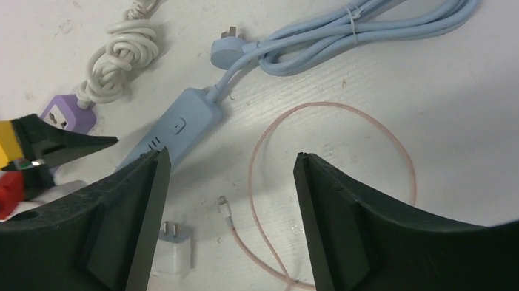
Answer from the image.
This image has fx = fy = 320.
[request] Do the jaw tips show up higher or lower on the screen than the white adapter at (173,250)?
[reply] higher
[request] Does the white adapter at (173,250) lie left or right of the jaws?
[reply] left
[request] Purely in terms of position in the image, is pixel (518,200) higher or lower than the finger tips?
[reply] lower
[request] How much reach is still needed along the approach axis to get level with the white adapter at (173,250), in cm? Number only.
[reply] 3
